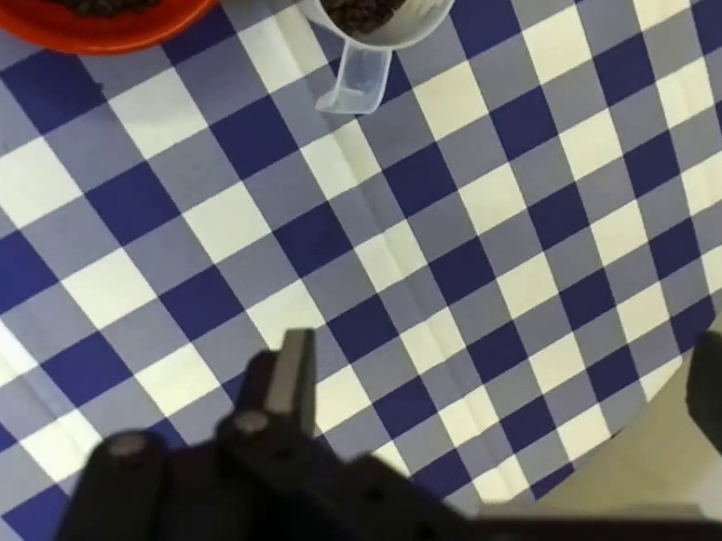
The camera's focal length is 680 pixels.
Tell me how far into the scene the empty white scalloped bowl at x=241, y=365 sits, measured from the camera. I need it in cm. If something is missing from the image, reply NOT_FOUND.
NOT_FOUND

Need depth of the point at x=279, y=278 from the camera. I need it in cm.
It's about 47.9 cm away.

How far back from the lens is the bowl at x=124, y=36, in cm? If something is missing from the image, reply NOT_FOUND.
The depth is 35.7 cm.

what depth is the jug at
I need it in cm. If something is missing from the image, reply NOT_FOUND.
Its depth is about 39.2 cm.

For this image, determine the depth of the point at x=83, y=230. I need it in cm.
The depth is 43.1 cm.

